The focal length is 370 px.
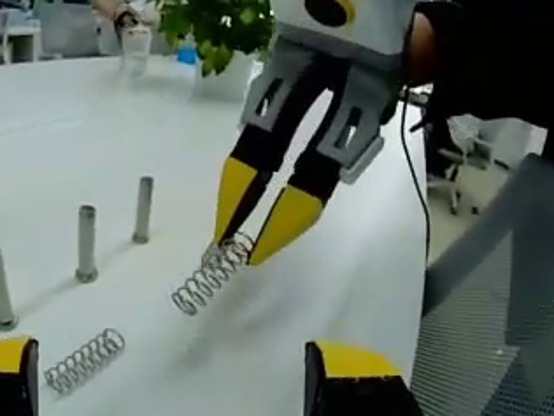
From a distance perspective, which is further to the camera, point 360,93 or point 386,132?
point 386,132

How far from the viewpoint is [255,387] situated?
207 mm

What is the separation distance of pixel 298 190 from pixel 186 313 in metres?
0.121

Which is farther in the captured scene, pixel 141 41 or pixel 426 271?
pixel 141 41

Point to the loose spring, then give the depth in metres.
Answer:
(86, 358), 0.185 metres

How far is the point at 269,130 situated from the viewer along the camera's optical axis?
0.204m

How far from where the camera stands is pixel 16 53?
91.56 inches

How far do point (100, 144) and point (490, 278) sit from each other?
1.646 feet

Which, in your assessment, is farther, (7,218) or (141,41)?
(141,41)

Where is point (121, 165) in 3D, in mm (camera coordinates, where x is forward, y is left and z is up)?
(425, 189, 51)

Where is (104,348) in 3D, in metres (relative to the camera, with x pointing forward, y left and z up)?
(0.197, 0.099, -0.088)

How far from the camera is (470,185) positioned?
344.8cm

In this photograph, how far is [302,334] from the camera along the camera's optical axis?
25.7 centimetres

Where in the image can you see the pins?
[86,243]

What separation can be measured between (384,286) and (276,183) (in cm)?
21.4

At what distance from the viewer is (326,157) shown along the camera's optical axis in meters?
0.196

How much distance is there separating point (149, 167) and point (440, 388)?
0.397 meters

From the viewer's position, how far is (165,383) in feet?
0.626

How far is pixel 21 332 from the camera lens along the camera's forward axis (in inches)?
7.11
